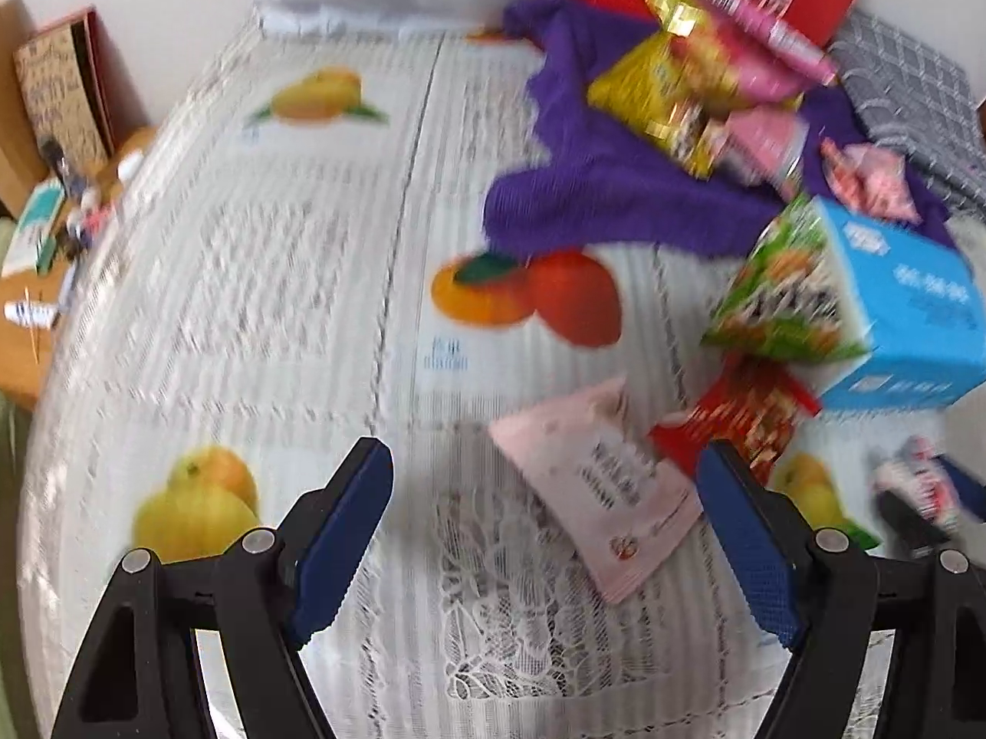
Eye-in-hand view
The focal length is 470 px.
Does the width of the white-pink snack packet located at column 623, row 505 exceed 2.4 centimeters? Format: JSON
Answer:
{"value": true}
Estimate how far from the lens the white-pink snack packet located at column 623, row 505 is. Report lengths in cm. Format: JSON
Answer:
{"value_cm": 14.8}
